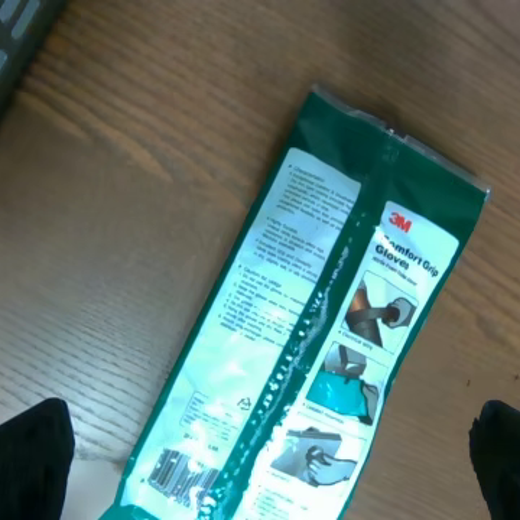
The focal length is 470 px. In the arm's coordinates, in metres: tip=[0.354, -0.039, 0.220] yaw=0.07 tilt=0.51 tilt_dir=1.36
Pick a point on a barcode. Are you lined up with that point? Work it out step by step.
Barcode: pixel (184, 478)
Spot straight below the gripper: (220, 326)
Offset right in the image ≈ -0.020 m
Offset up in the image ≈ -0.092 m
Image right, in the arm's axes = (cos(yaw), sin(yaw)) = (cos(0.07), sin(0.07)) = (0.998, 0.070)
Image up, in the arm's axes = (-sin(yaw), cos(yaw)) = (-0.070, 0.998)
Move = offset right · image right + offset up · image up = -0.020 · (0.998, 0.070) + (-0.092) · (-0.070, 0.998) = (-0.014, -0.093) m
Goal = tip + move = (0.354, -0.039) + (-0.014, -0.093) = (0.340, -0.132) m
Distance to move = √((-0.014)² + (-0.093)²) = 0.094 m
Lined up (within 0.02 m)? 0.094 ≥ 0.02, so no
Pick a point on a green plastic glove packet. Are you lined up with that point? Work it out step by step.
Green plastic glove packet: pixel (252, 452)
Spot straight below the gripper: (220, 326)
Offset right in the image ≈ 0.020 m
Offset up in the image ≈ -0.076 m
Image right, in the arm's axes = (cos(yaw), sin(yaw)) = (cos(0.07), sin(0.07)) = (0.998, 0.070)
Image up, in the arm's axes = (-sin(yaw), cos(yaw)) = (-0.070, 0.998)
Move = offset right · image right + offset up · image up = 0.020 · (0.998, 0.070) + (-0.076) · (-0.070, 0.998) = (0.025, -0.074) m
Goal = tip + move = (0.354, -0.039) + (0.025, -0.074) = (0.379, -0.113) m
Distance to move = √(0.025² + (-0.074)²) = 0.078 m
Lined up (within 0.02 m)? 0.078 ≥ 0.02, so no
